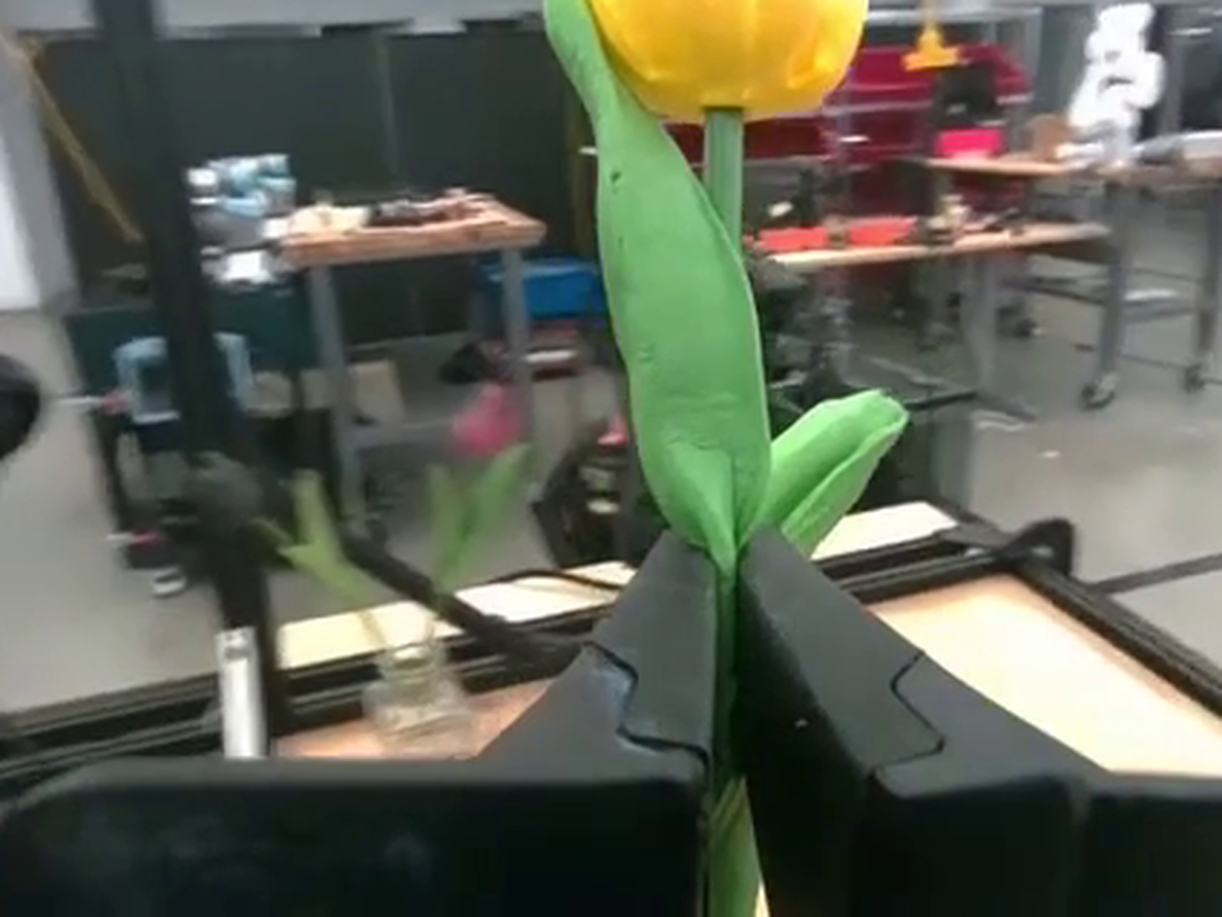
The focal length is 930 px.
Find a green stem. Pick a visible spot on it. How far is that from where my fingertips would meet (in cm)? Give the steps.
Where the fingertips would meet: at (733, 562), depth ~ 10.9 cm
Green stem: at (726, 122), depth ~ 10.8 cm
Ahead = object depth - fingertip depth = 10.8 - 10.9 = -0.1 cm
Right of the fingertips ~ -0.1 cm
Down from the fingertips ~ -5.1 cm
Straight-line distance = sqrt(ahead**2 + right**2 + down**2) = sqrt((-0.1)**2 + (-0.1)**2 + (-5.1)**2) = 5.1 cm
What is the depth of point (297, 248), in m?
2.64
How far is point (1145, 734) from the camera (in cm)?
72.1
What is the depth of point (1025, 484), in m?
3.18
